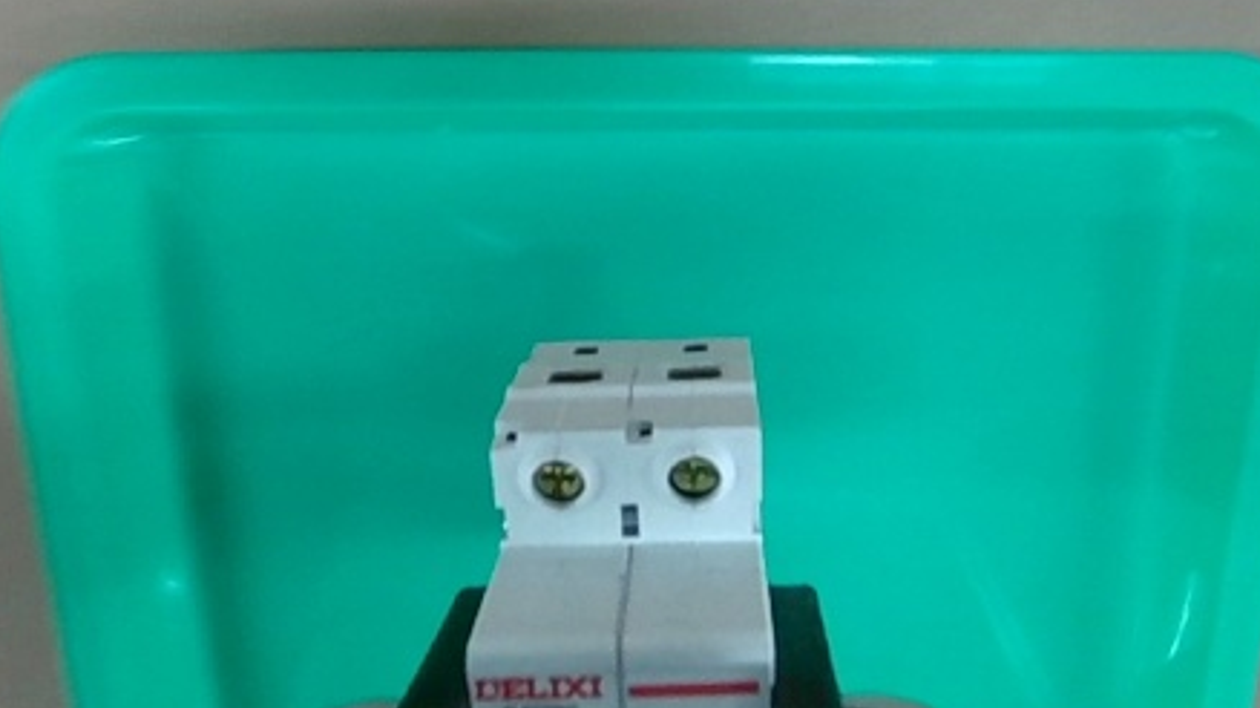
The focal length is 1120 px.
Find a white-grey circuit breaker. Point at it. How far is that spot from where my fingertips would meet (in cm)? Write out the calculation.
Where the fingertips would meet: pixel (635, 646), depth ≈ 16.4 cm
White-grey circuit breaker: pixel (622, 614), depth ≈ 13.4 cm
Ahead = object depth − fingertip depth = 13.4 − 16.4 = -3.0 cm
Right of the fingertips ≈ 0.0 cm
Down from the fingertips ≈ -1.5 cm
Total distance = √(ahead² + right² + down²) = √((-3.0)² + 0.0² + (-1.5)²) = 3.4 cm
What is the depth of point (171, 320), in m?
0.30
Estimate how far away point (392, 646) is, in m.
0.33
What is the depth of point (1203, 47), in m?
0.29
